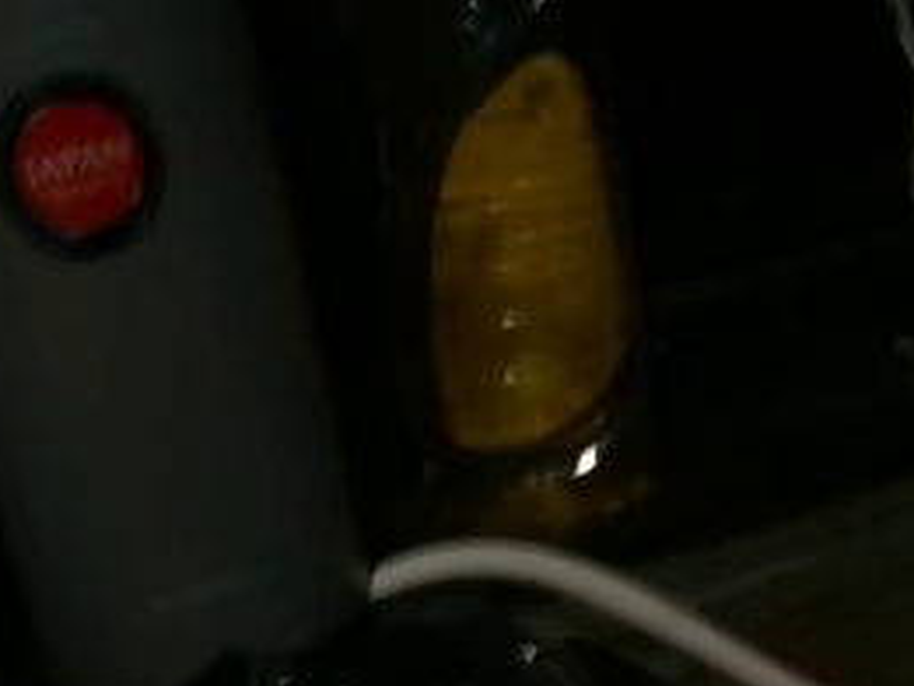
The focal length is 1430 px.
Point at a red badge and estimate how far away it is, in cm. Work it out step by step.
Location: (82, 239)
Endpoints: (78, 89), (78, 246)
Size in pixels = 246 - 89 = 157 px
Physical size ≈ 4.2 cm
Depth = focal length · physical size / size in pixels = 1430 · 4.2 / 157 = 38.3 cm
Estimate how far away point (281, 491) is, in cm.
43.6
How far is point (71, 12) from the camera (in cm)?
37.6
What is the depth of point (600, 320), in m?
0.525
